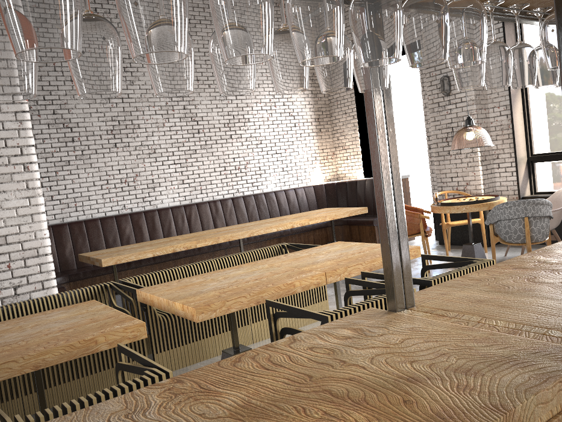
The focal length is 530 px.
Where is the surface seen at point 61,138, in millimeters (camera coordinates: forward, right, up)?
(7883, -3213, 1056)

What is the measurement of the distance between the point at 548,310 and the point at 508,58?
0.78 m

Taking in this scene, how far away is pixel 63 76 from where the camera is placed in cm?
790

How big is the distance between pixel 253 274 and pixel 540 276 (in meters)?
2.45

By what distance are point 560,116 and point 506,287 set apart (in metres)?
6.64

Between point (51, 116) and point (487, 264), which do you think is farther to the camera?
point (51, 116)

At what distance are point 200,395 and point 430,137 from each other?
8.29 meters

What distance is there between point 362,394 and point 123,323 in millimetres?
2239

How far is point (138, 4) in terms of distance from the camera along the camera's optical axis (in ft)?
2.31

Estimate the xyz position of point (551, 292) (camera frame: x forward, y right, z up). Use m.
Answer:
(1.58, 0.81, -0.24)

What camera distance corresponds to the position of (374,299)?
297cm

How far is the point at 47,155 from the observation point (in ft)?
25.5

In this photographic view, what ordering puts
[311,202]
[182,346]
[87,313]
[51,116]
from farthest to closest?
[311,202]
[51,116]
[182,346]
[87,313]

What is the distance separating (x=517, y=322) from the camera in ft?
4.46

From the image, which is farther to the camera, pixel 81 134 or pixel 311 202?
pixel 311 202

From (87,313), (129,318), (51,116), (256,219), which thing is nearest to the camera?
(129,318)

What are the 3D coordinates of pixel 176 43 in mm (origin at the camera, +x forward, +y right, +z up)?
(728, -142, 228)

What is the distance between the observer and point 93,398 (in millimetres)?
2065

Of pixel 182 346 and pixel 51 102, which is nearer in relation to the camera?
pixel 182 346

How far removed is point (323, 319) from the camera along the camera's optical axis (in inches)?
110

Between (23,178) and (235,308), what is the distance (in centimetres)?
223

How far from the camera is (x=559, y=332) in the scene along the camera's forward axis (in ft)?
4.12

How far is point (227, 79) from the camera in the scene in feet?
3.66
